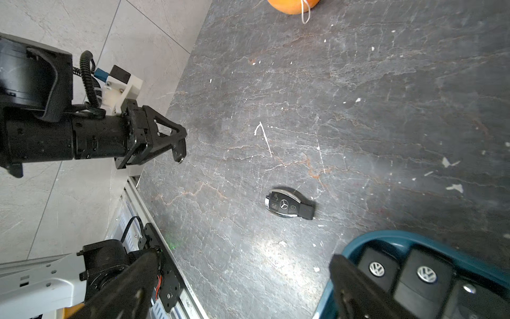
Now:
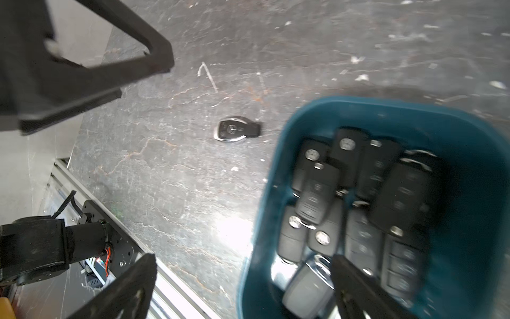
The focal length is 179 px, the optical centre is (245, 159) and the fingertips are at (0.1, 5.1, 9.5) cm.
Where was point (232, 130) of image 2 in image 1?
[284, 206]
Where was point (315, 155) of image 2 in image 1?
[381, 272]
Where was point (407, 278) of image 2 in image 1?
out of view
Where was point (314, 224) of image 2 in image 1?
out of view
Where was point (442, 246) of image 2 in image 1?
out of view
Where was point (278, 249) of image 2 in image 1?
out of view
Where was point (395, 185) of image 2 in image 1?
out of view
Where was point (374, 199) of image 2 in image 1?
out of view
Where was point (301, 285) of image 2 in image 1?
out of view
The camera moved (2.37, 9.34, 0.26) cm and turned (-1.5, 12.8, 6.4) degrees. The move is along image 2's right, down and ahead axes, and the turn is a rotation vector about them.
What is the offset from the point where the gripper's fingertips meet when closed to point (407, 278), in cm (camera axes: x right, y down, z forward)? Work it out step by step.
In image 1: out of view, so can't triangulate
Depth ≈ 16.4 cm
Right of the camera ≈ 14.9 cm
Down from the camera ≈ 10.2 cm
Offset = (right, down, depth) − fingertips = (14.9, 10.2, 16.4) − (0.1, 5.1, 9.5) = (14.8, 5.1, 6.9) cm
Would closing now pinch that exact spot? no
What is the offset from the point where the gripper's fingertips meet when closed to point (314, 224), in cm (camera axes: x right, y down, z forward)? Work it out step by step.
In image 1: out of view, so can't triangulate
Depth ≈ 19.5 cm
Right of the camera ≈ 7.5 cm
Down from the camera ≈ 6.6 cm
Offset = (right, down, depth) − fingertips = (7.5, 6.6, 19.5) − (0.1, 5.1, 9.5) = (7.4, 1.5, 10.0) cm
Would closing now pinch that exact spot? no
